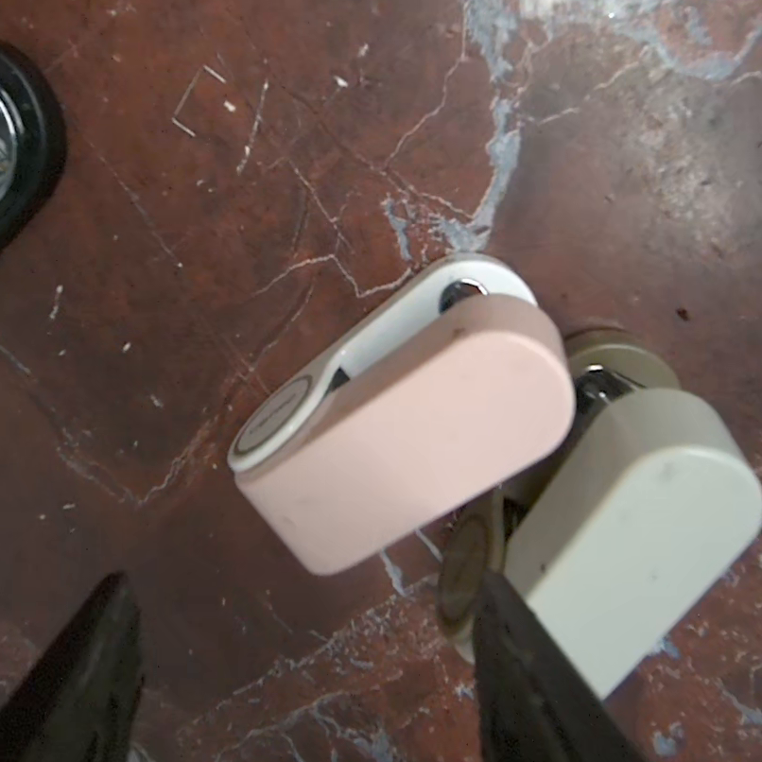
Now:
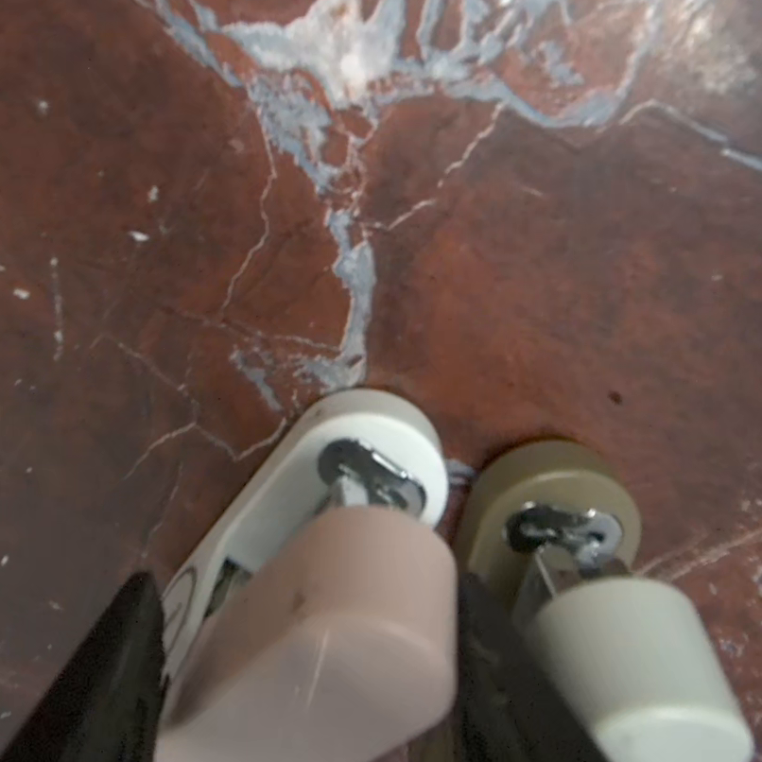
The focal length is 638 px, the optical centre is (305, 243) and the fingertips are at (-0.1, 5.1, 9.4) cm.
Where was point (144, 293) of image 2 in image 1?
[329, 130]
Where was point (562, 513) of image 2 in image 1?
[620, 381]
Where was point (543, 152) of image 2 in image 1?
[670, 91]
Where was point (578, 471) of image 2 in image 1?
[640, 349]
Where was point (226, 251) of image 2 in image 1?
[406, 111]
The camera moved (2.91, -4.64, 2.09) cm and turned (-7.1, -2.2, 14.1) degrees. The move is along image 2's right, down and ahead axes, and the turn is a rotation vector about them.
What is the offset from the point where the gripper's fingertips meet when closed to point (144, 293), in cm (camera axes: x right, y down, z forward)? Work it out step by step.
Same point in image 1: (329, 130)
Lens distortion: small
Without the rotation = (329, 130) rotated by (7.1, 2.2, -14.1) degrees = (315, 41)
Parallax in y = 41 − 293 = -252 px
Pixels from centre = 41 − 243 = -202 px
Depth = (focal length × move down − pixels from centre × move ahead) ÷ parallax = (638 × (-4.64) − (-202) × 2.09) ÷ (-252) = (-2960.32 − (-422.18)) ÷ (-252) = -2538.14 ÷ (-252) = 10.1 cm
Right of the camera = (x − centre x) × depth ÷ focal length = (144 − 305) × 10.1 ÷ 638 = -2.5 cm
Down from the camera = (y − centre y) × depth ÷ focal length = (293 − 243) × 10.1 ÷ 638 = 0.8 cm
From the fingertips = (right, down, depth) − fingertips = (-2.5, 0.8, 10.1) − (-0.1, 5.1, 9.4) = (-2.4, -4.3, 0.7) cm
Between the fingers? no
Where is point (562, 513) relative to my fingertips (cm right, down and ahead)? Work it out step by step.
Same point in image 1: (620, 381)
Lens distortion: small
Without the rotation = (620, 381) rotated by (7.1, 2.2, -14.1) degrees = (662, 219)
Parallax in y = 219 − 513 = -294 px
Pixels from centre = 219 − 243 = -24 px
Depth = (focal length × move down − pixels from centre × move ahead) ÷ parallax = (638 × (-4.64) − (-24) × 2.09) ÷ (-294) = (-2960.32 − (-50.16)) ÷ (-294) = -2910.16 ÷ (-294) = 9.9 cm
Right of the camera ≈ 4.0 cm
Down from the camera ≈ 3.9 cm
From the fingertips = (right, down, depth) − fingertips = (4.0, 3.9, 9.9) − (-0.1, 5.1, 9.4) = (4.1, -1.2, 0.5) cm
Between the fingers? maybe
